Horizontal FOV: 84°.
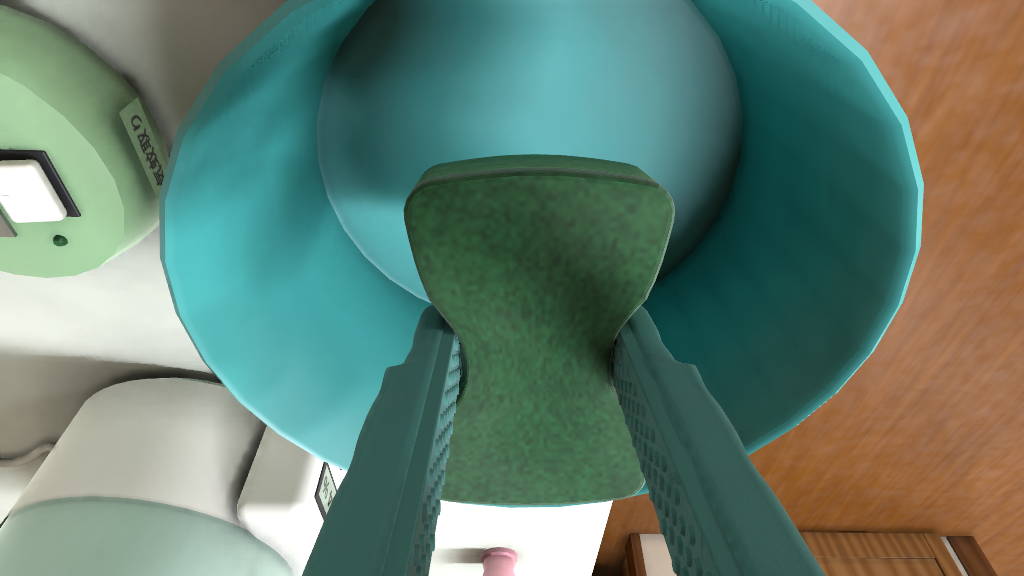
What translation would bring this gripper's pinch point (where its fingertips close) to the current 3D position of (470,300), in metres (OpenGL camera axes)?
(-0.017, 0.009, 0.027)

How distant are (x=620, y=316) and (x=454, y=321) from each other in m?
0.042

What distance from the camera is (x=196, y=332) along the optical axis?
0.178m

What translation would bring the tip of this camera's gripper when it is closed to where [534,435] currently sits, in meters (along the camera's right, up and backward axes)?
(0.000, -0.029, 0.010)

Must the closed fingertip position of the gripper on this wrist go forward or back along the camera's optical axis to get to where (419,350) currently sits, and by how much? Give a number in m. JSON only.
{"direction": "back", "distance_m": 0.032}

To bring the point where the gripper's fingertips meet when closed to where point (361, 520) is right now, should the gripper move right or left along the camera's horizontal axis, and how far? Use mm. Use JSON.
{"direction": "left", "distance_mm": 29}

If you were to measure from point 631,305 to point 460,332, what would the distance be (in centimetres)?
4.3

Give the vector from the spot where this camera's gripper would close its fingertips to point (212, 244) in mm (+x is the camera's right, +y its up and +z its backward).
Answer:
(-99, 25, -9)

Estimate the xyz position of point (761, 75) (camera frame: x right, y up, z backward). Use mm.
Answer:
(85, 72, -194)

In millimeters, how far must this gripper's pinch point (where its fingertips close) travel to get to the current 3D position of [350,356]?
115

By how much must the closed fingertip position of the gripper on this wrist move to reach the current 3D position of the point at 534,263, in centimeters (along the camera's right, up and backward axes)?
(-0.1, 1.8, 2.9)

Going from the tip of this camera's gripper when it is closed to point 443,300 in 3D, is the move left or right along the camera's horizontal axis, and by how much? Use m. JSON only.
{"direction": "left", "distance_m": 0.023}

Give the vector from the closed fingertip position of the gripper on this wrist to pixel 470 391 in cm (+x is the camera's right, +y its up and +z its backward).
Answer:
(-1.7, -1.5, 1.8)

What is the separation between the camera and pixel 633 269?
13.9 centimetres

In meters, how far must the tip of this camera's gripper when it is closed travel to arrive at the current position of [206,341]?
0.105

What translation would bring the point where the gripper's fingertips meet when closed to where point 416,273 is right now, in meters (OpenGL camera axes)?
(-0.055, 0.019, -0.120)

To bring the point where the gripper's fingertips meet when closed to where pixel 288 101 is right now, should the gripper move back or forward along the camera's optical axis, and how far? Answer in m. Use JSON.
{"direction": "forward", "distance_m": 0.024}

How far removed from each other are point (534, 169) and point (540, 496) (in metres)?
0.094

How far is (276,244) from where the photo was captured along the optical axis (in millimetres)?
218

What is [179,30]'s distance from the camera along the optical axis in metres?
0.214
